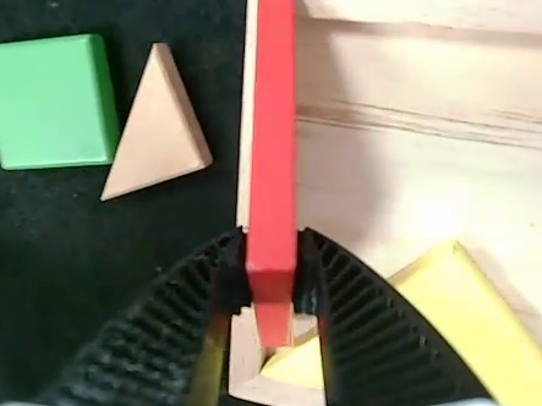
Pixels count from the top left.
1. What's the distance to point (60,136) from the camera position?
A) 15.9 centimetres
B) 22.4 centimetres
A
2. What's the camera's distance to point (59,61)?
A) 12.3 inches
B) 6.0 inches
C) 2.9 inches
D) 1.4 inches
B
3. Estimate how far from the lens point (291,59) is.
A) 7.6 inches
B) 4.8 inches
B
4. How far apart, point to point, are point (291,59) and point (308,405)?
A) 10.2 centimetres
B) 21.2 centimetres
A
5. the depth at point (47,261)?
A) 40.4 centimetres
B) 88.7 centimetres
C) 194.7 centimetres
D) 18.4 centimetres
D
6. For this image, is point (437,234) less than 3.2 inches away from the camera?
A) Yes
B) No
B
